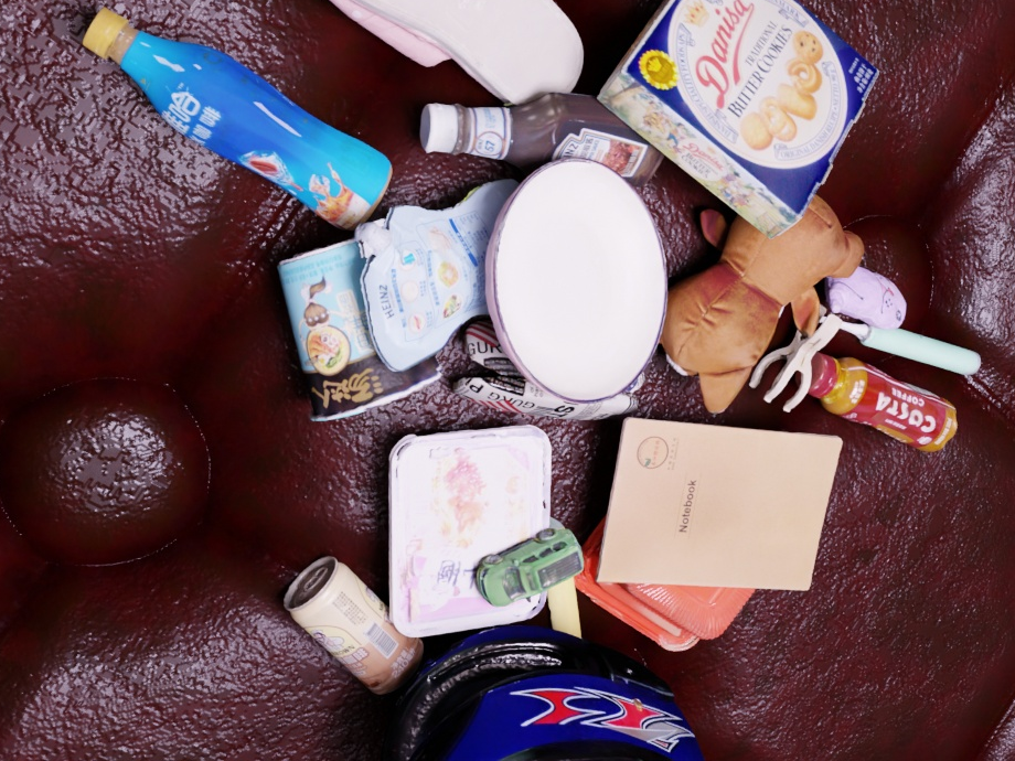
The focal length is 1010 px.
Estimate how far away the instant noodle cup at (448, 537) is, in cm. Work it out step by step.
Edge pixels: (470, 429), (470, 629)
Real span across the line of sight ≈ 16.9 cm
Apparent span = 629 − 429 = 200 px
Distance from the camera = focal length × real span ÷ apparent span = 1010 × 16.9 ÷ 200 = 85.3 cm
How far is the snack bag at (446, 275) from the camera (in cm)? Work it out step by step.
Edge pixels: (402, 206), (402, 371)
Real span across the line of sight ≈ 12.5 cm
Apparent span = 371 − 206 = 165 px
Distance from the camera = focal length × real span ÷ apparent span = 1010 × 12.5 ÷ 165 = 76.5 cm
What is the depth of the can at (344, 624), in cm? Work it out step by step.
Edge pixels: (299, 573), (404, 678)
Real span across the line of sight ≈ 12.3 cm
Apparent span = √((404 − 299)² + (678 − 573)²) = 148 px
Distance from the camera = focal length × real span ÷ apparent span = 1010 × 12.3 ÷ 148 = 83.9 cm
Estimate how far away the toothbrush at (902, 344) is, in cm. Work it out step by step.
Edge pixels: (840, 325), (980, 366)
Real span across the line of sight ≈ 14.4 cm
Apparent span = √((980 − 840)² + (366 − 325)²) = 146 px
Distance from the camera = focal length × real span ÷ apparent span = 1010 × 14.4 ÷ 146 = 99.6 cm
